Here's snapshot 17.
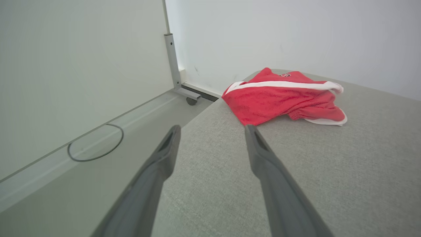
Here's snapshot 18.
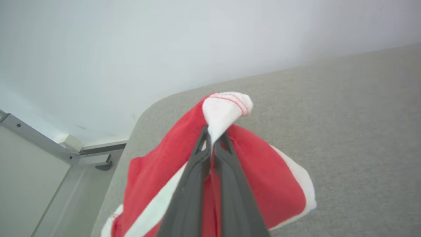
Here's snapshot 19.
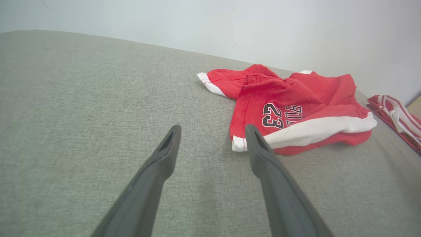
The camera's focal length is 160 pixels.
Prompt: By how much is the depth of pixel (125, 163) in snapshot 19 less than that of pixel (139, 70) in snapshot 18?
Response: 31.3 centimeters

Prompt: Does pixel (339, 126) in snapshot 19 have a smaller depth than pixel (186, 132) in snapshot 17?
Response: Yep

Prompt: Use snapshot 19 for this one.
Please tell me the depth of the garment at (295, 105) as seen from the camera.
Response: 23.2 centimeters

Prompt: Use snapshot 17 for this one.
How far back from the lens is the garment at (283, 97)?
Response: 25.8 centimeters

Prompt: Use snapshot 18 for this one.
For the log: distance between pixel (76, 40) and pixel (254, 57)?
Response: 47.4 centimeters

